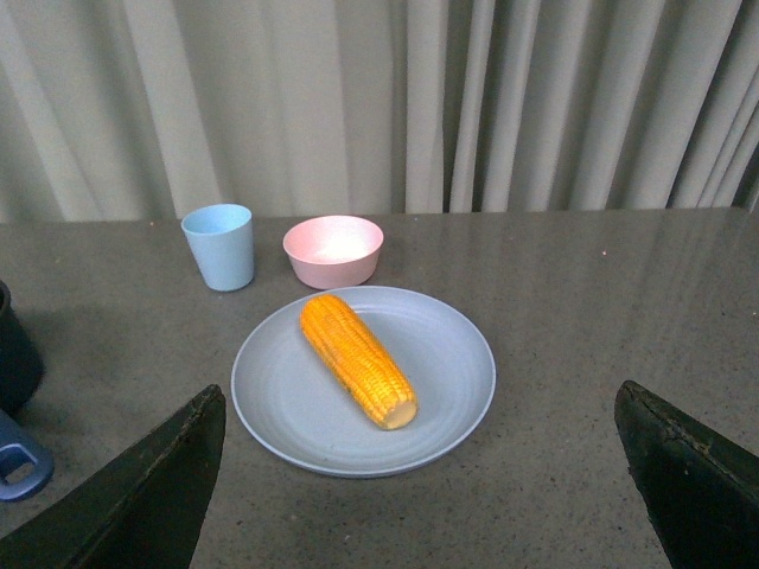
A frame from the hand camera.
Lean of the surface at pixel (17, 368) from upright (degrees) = 0
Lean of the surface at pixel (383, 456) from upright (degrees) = 86
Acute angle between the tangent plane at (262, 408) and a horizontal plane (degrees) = 33
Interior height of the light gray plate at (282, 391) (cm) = 2.3
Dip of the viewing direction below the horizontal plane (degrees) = 33
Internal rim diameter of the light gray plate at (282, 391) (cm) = 21.3
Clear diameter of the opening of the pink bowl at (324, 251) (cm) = 11.5
